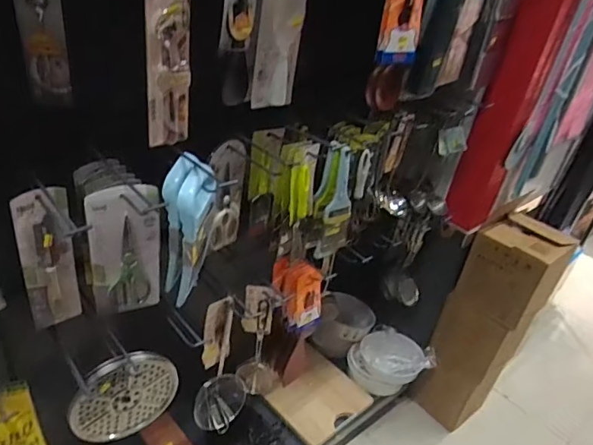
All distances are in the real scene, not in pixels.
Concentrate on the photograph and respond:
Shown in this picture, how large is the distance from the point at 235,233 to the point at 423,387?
101.1 centimetres

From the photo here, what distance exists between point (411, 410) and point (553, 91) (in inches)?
44.09

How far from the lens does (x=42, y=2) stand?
2.214ft

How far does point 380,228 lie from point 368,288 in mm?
340

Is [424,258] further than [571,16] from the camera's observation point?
Yes

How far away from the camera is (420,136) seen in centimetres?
133.9

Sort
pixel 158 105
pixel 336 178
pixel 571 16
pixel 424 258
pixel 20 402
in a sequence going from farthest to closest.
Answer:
pixel 424 258, pixel 571 16, pixel 336 178, pixel 20 402, pixel 158 105

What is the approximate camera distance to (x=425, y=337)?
1.696 meters

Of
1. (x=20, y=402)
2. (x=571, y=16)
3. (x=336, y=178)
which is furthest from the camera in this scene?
(x=571, y=16)

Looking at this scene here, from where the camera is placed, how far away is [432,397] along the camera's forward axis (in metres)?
1.734

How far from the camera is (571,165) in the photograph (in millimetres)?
1735

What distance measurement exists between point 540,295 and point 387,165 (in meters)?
0.607

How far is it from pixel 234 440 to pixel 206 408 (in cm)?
23.1

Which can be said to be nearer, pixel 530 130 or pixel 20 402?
pixel 20 402

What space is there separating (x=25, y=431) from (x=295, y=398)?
0.962 m

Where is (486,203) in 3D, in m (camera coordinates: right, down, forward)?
(0.532, -0.054, 1.436)

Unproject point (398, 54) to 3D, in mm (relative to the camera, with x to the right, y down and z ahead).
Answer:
(188, -316, 945)

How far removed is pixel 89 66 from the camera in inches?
29.46

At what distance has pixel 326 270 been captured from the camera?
56.30 inches

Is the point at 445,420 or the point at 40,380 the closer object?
the point at 40,380

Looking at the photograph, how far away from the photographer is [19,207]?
711 mm

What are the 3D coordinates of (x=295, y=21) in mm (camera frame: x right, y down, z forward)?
(-4, -352, 867)

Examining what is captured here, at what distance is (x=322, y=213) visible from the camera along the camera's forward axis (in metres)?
1.082
